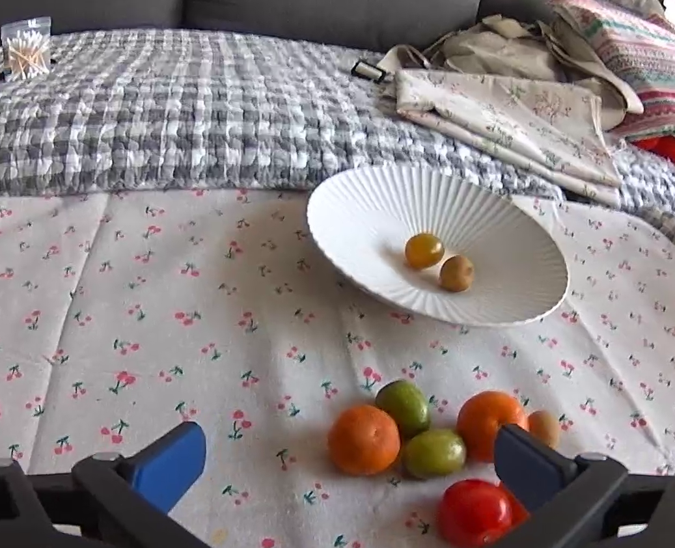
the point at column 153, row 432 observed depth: 245 mm
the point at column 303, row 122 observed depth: 480 mm
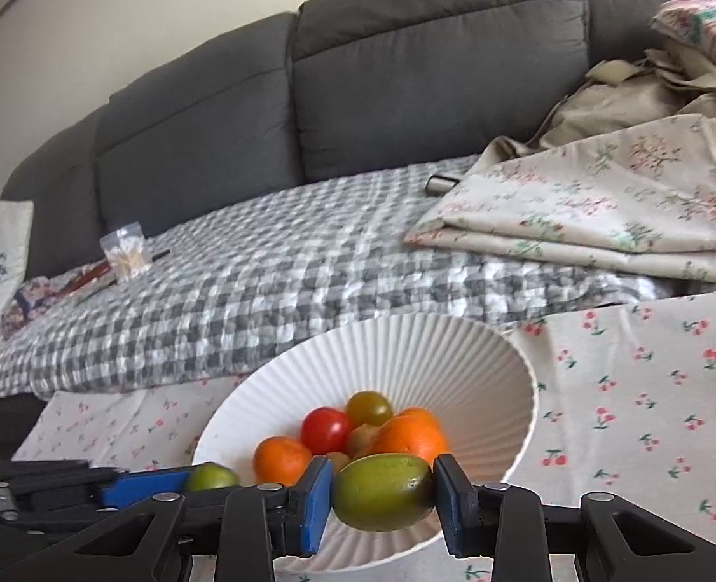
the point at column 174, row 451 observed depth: 362 mm
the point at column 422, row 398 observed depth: 308 mm
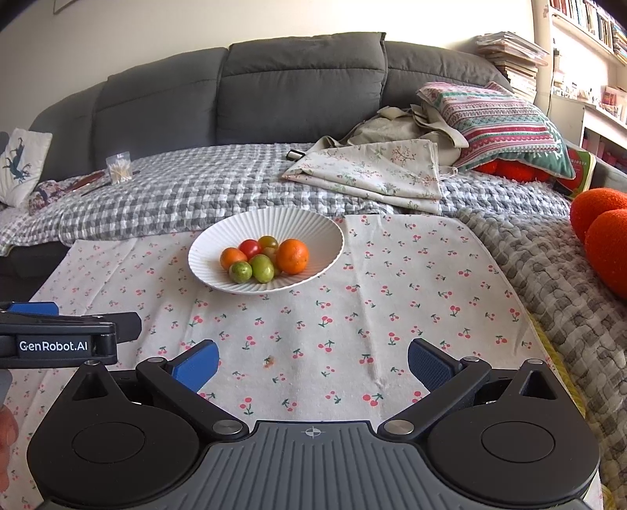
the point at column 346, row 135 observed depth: 864 mm
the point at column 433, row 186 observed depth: 514 mm
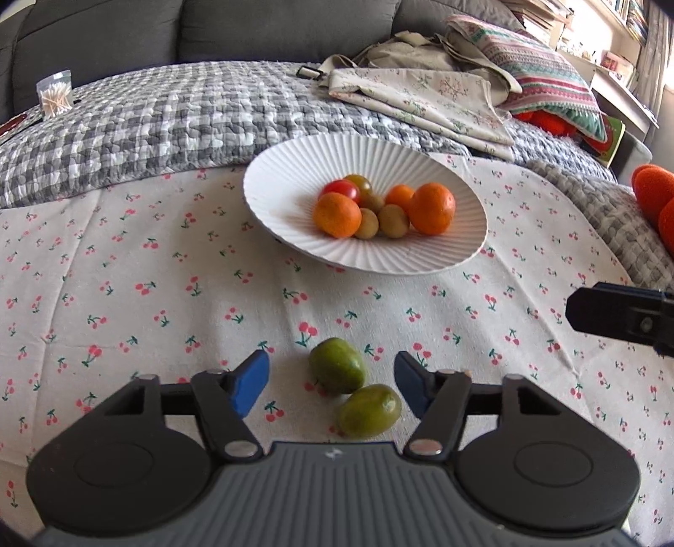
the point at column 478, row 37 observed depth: 502 mm
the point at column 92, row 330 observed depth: 176 mm
